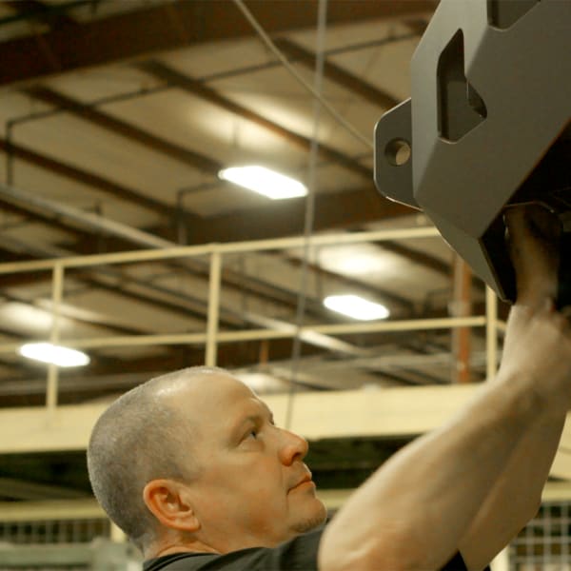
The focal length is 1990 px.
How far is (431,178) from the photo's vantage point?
1.95 meters

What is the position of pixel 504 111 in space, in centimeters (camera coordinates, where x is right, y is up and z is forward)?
(20, 16, 178)

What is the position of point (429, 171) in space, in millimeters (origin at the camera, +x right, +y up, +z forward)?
(141, 111, 1949)

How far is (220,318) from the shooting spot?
27.3 meters

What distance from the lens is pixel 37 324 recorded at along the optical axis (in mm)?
27537

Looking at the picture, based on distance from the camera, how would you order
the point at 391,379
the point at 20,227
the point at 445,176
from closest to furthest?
the point at 445,176, the point at 20,227, the point at 391,379

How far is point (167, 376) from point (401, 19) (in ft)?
40.5

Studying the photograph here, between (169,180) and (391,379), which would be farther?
(391,379)

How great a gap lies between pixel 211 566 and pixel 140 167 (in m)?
18.5

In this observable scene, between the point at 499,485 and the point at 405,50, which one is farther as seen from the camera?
the point at 405,50

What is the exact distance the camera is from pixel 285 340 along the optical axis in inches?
1119

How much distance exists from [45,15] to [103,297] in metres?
9.63

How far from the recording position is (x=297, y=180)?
20.7 meters

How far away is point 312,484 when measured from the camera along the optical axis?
276cm

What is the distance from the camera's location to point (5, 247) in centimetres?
2341

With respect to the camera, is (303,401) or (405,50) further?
(405,50)

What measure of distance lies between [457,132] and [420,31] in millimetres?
14687

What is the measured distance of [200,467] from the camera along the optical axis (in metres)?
2.79

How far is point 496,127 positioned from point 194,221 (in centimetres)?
2115

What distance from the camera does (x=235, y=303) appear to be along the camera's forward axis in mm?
27134

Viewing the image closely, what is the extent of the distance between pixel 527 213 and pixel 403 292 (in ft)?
80.4

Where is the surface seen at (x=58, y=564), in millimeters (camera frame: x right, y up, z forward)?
(-912, -1122, 8004)

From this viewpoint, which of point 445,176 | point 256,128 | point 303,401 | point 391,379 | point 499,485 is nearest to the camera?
point 445,176
